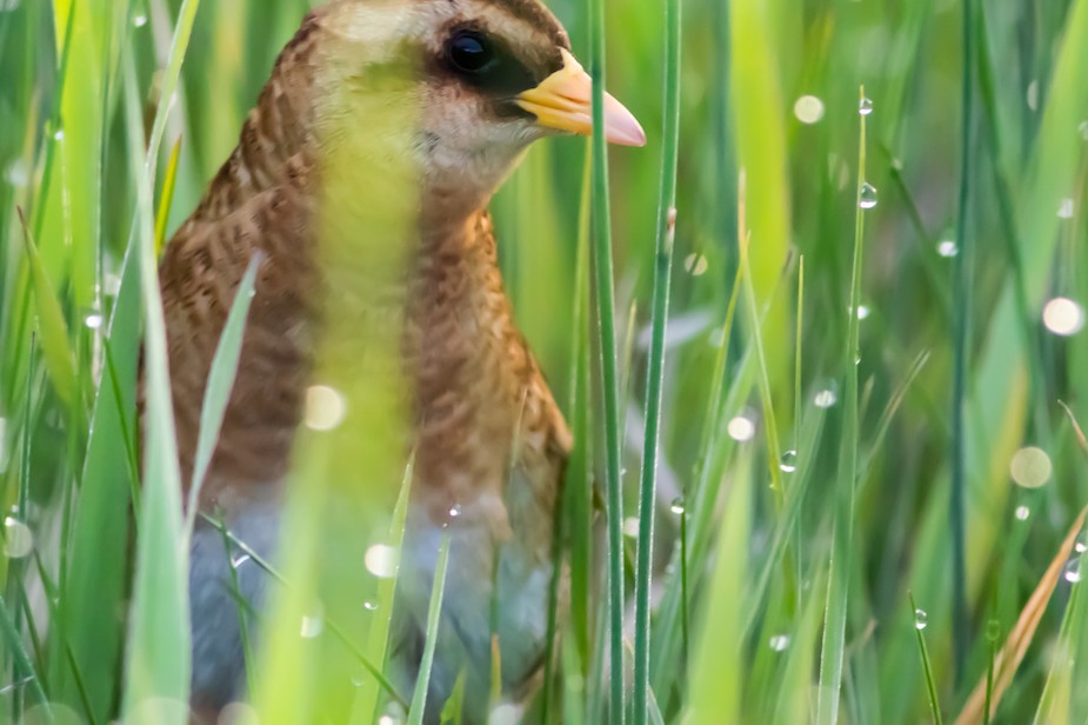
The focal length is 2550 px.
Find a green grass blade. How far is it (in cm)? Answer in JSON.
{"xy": [220, 387], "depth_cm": 33.7}
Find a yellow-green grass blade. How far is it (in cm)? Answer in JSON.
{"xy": [186, 21], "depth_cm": 36.1}
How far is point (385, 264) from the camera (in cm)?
43.3
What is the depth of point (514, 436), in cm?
44.4
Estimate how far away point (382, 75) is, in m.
0.423
